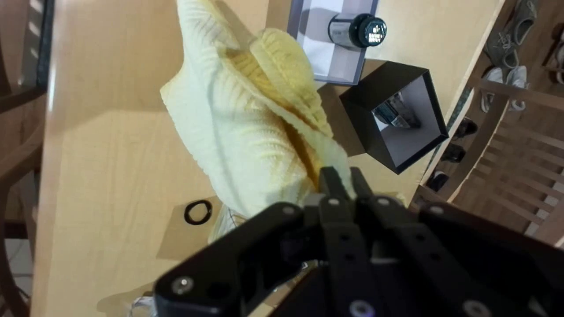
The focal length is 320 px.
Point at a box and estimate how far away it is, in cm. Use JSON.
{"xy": [396, 145], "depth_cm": 64.3}
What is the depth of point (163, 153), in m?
0.543
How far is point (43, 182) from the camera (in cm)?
50.1
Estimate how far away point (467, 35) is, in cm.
65.3
